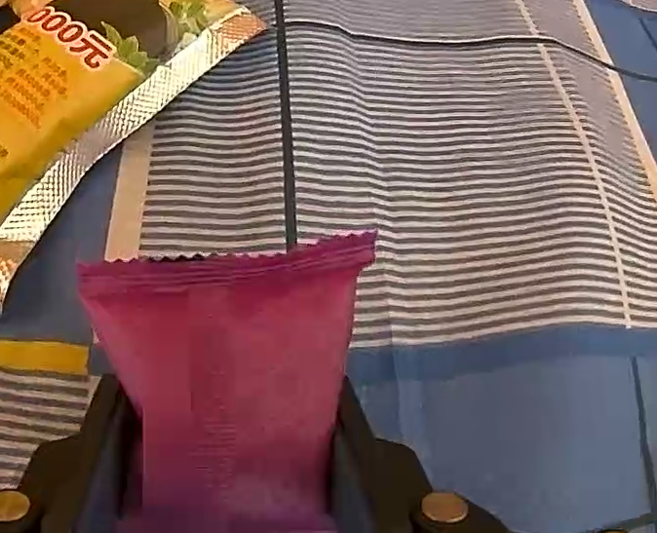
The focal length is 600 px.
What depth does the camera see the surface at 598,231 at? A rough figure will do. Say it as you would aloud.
Seventeen centimetres

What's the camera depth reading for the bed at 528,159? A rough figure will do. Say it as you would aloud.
Seventeen centimetres

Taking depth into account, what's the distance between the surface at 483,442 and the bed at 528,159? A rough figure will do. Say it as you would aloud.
Nine centimetres

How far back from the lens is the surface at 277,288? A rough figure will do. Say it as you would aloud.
Ten centimetres

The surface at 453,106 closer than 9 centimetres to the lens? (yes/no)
No

